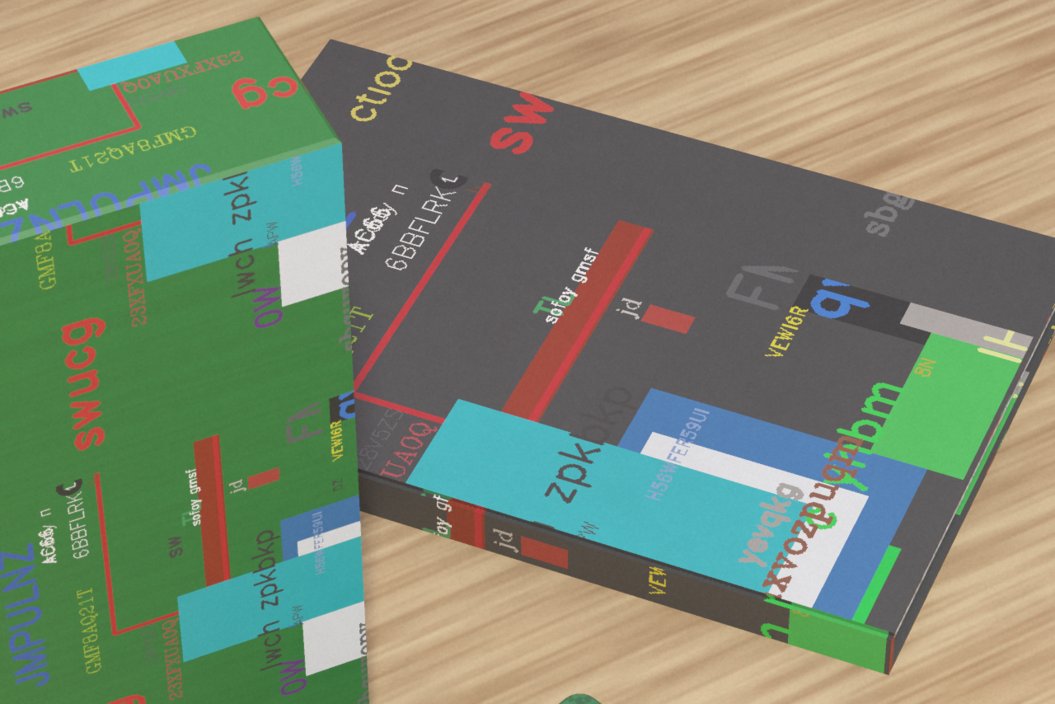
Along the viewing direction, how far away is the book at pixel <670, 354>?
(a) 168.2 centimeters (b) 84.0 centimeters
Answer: b
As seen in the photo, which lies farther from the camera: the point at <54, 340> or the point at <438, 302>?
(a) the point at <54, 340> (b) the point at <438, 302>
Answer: b
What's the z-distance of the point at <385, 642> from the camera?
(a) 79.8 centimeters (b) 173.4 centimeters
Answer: a
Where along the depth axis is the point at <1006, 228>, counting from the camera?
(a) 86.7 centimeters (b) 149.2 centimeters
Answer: a
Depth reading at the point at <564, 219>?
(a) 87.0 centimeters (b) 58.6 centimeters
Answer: a
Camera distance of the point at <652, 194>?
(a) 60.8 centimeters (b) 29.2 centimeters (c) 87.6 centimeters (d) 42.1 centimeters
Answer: c
